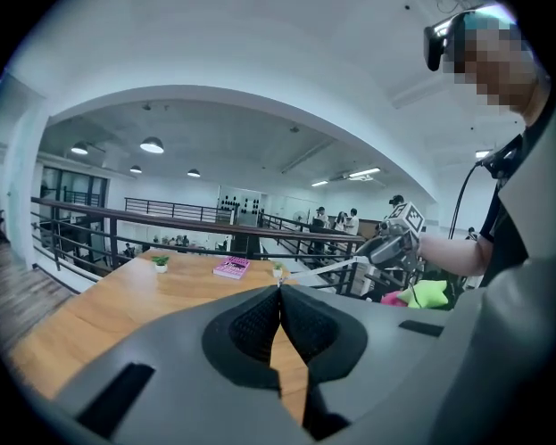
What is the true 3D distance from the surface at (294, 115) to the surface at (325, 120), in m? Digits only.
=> 0.30
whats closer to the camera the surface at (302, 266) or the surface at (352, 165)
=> surface at (302, 266)
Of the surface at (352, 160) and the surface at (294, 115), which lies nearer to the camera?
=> surface at (294, 115)
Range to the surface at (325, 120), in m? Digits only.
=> 1.10
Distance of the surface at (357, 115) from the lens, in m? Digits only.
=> 1.21
